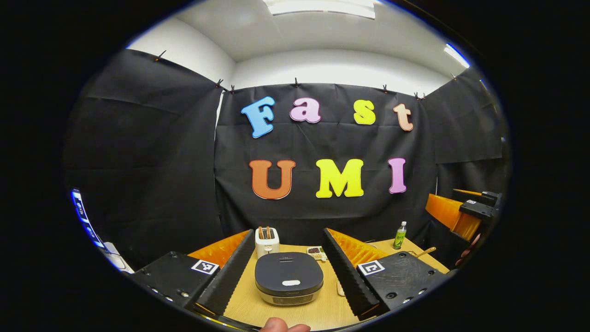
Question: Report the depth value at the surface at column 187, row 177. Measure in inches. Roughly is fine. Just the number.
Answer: 28

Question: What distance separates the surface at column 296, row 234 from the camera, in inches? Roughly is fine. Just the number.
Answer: 35

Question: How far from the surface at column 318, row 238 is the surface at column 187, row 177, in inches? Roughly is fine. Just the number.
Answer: 37

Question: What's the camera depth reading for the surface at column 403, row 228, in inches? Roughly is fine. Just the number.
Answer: 22

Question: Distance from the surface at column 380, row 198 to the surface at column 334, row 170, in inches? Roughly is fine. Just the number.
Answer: 16

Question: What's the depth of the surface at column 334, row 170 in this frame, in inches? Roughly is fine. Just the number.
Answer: 37

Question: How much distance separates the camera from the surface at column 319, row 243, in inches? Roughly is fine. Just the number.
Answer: 34

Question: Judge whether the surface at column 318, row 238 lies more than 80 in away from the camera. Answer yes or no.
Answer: No.

